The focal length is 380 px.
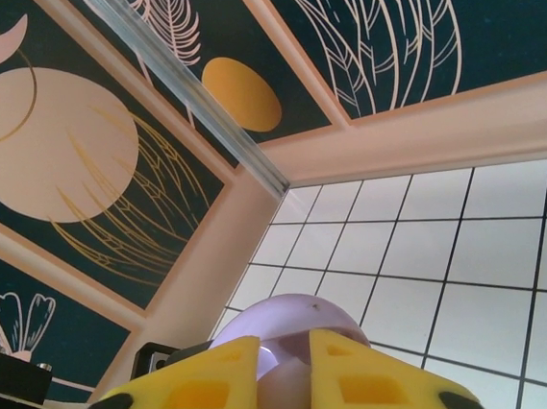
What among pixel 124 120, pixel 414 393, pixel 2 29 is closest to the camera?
pixel 414 393

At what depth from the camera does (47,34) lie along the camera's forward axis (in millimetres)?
622

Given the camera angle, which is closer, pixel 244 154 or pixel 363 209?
pixel 363 209

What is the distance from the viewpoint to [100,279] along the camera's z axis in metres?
0.655

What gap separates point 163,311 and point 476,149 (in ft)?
2.018

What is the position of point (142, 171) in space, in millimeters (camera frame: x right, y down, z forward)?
(-246, -62, 717)

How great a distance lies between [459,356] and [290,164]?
1.781 ft

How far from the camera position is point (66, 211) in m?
0.626

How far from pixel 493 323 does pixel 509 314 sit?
2.0 centimetres

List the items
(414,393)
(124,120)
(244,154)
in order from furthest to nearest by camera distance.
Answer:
(244,154)
(124,120)
(414,393)

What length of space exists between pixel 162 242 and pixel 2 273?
259mm

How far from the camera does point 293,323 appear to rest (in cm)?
9.7

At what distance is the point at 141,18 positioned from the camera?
27.31 inches

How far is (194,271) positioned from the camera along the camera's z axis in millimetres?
771

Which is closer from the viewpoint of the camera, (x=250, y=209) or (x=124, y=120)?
(x=124, y=120)

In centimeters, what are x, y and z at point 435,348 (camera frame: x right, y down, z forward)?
(19.1, 17.0, 44.1)

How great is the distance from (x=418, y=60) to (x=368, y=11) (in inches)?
3.74

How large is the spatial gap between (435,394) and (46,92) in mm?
714

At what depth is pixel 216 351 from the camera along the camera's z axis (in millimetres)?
79

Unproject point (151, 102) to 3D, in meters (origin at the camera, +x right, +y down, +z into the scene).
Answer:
(-0.234, -0.196, 0.732)

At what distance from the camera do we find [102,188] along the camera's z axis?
0.667 metres

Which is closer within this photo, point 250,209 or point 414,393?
point 414,393

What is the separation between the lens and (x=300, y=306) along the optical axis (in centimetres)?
10.1
